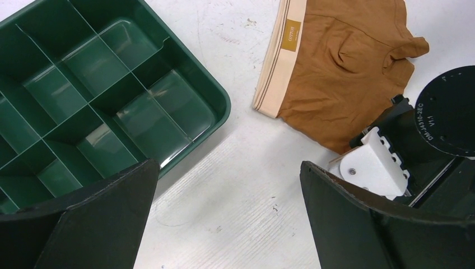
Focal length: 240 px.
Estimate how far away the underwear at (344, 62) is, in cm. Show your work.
Actual size ≈ 23.2 cm
Edges: (274, 25), (401, 93)
Size in the image = √((401 − 274)² + (93 − 25)²) = 144 px
Distance = focal length × actual size / size in the image = 240 × 23.2 / 144 = 38.7 cm
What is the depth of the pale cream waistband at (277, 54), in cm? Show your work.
Actual size ≈ 4.7 cm
Edges: (267, 52), (296, 60)
Size in the image = √((296 − 267)² + (60 − 52)²) = 30 px
Distance = focal length × actual size / size in the image = 240 × 4.7 / 30 = 37.6 cm
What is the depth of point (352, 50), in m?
0.39
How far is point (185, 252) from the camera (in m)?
0.32
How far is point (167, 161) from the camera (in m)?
0.34
